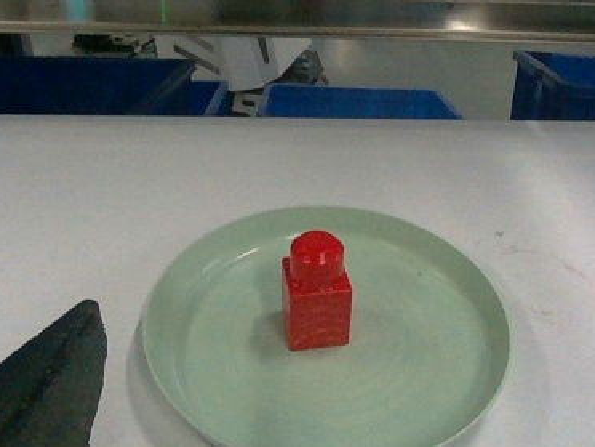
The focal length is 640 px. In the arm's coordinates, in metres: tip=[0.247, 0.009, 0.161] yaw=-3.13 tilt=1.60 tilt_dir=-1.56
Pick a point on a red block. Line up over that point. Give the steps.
Red block: at (317, 292)
Where the gripper would land: below the image
Offset right in the image ≈ -0.005 m
Offset up in the image ≈ 0.164 m
Image right, in the arm's axes = (cos(yaw), sin(yaw)) = (cos(-3.13), sin(-3.13)) = (-1.000, -0.012)
Image up, in the arm's axes = (-sin(yaw), cos(yaw)) = (0.012, -1.000)
Move = offset right × image right + offset up × image up = -0.005 × (-1.000, -0.012) + 0.164 × (0.012, -1.000) = (0.007, -0.164) m
Goal = tip + move = (0.247, 0.009) + (0.007, -0.164) = (0.254, -0.155) m
Distance to move = √(0.007² + (-0.164)²) = 0.164 m
Lined up before moving (within 0.02 m)? 0.164 ≥ 0.02, so no
